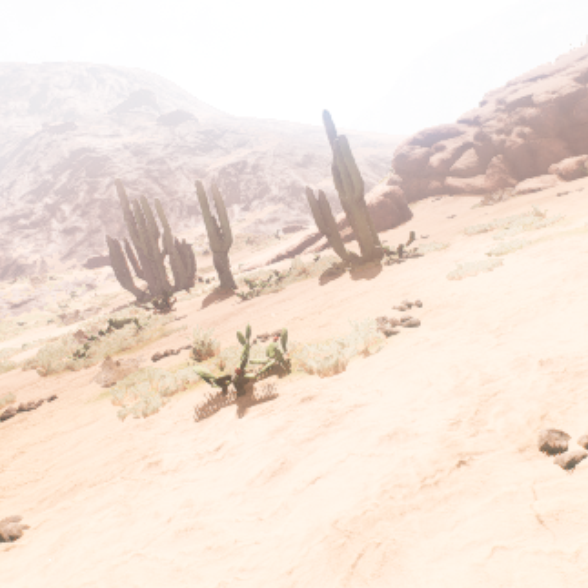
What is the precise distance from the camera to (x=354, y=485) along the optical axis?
3.50m

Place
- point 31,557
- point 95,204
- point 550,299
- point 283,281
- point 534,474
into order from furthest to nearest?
point 95,204 → point 283,281 → point 550,299 → point 31,557 → point 534,474

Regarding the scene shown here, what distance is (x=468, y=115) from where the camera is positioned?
27.0 m

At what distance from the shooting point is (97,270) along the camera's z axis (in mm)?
39819

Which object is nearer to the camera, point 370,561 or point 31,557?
point 370,561

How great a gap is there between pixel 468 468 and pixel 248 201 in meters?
53.4

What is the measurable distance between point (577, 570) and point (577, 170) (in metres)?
19.1

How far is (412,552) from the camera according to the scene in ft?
8.88

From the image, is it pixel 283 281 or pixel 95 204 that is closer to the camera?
pixel 283 281

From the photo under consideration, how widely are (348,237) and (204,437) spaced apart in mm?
17424

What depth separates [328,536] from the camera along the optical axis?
3.02 meters

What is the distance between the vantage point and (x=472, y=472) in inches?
127

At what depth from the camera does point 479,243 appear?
11816 mm

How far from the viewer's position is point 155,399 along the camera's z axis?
263 inches

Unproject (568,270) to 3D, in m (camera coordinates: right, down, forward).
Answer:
(3.26, -0.31, 7.07)

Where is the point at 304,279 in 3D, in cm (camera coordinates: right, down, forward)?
(25, -43, 1498)

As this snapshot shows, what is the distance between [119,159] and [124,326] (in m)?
51.8

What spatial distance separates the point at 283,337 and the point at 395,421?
2.54 meters

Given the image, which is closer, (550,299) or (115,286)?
(550,299)

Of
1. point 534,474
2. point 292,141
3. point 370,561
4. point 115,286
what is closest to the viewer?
point 370,561

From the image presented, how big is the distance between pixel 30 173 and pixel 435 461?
2792 inches

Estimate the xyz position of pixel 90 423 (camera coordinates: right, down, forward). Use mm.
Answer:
(-2408, 1489, 6939)

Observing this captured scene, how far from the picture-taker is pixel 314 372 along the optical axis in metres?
6.00
